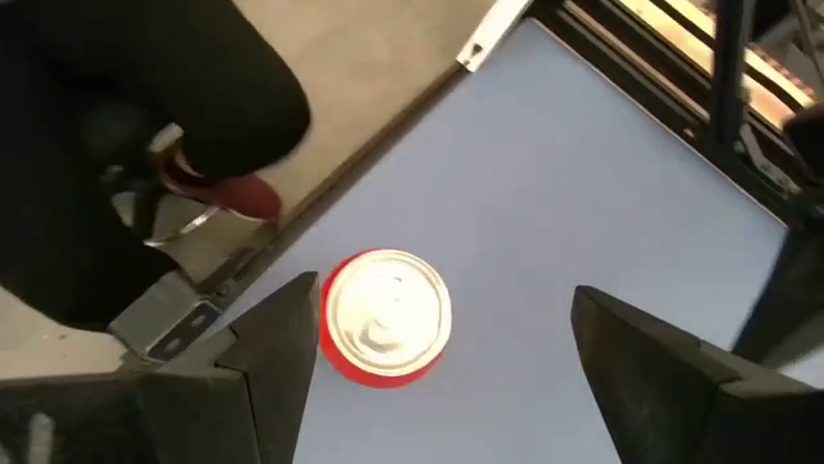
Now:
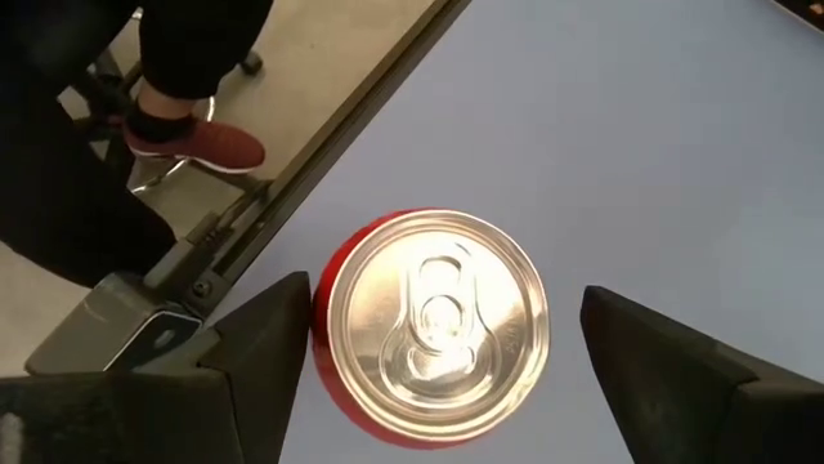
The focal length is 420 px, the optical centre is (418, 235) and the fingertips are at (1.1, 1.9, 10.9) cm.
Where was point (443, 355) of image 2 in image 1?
[390, 329]
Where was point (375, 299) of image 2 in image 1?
[352, 302]
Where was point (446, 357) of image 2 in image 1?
[392, 330]
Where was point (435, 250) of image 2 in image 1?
[393, 276]
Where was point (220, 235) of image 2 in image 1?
[241, 253]
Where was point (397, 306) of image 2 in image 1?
[364, 306]
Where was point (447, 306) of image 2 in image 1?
[393, 303]
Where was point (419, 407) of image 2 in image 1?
[375, 361]
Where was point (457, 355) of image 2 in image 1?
[399, 328]
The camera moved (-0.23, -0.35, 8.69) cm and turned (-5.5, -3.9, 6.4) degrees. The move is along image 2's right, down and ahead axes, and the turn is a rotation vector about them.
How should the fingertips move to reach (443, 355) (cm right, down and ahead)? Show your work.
In image 1: (390, 329)
Lens distortion: small
With the camera's turn undone = (390, 329) rotated by (5.5, 3.9, -6.4) degrees = (427, 288)
Shift in y = 288 − 355 = -67 px
Pixels from centre = 288 − 235 = 53 px
Depth = (focal length × move down − pixels from centre × move ahead) / shift = (420 × (-0.35) − 53 × 8.69) / (-67) = (-147 − 460.57) / (-67) = -607.57 / (-67) = 9.1 cm
Right of the camera = (x − centre x) × depth / focal length = (443 − 418) × 9.1 / 420 = 0.5 cm
Down from the camera = (y − centre y) × depth / focal length = (355 − 235) × 9.1 / 420 = 2.6 cm
From the fingertips = (right, down, depth) − fingertips = (0.5, 2.6, 9.1) − (1.1, 1.9, 10.9) = (-0.6, 0.7, -1.8) cm
If I closed now, would that point be between the fingertips? yes
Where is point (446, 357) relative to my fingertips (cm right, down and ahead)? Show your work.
In image 1: (392, 330)
Lens distortion: small
With the camera's turn undone = (392, 330) rotated by (5.5, 3.9, -6.4) degrees = (429, 289)
Shift in y = 289 − 357 = -68 px
Pixels from centre = 289 − 235 = 54 px
Depth = (focal length × move down − pixels from centre × move ahead) / shift = (420 × (-0.35) − 54 × 8.69) / (-68) = (-147 − 469.26) / (-68) = -616.26 / (-68) = 9.1 cm
Right of the camera = (x − centre x) × depth / focal length = (446 − 418) × 9.1 / 420 = 0.6 cm
Down from the camera = (y − centre y) × depth / focal length = (357 − 235) × 9.1 / 420 = 2.6 cm
From the fingertips = (right, down, depth) − fingertips = (0.6, 2.6, 9.1) − (1.1, 1.9, 10.9) = (-0.5, 0.7, -1.8) cm
If I closed now, would that point be between the fingertips? yes
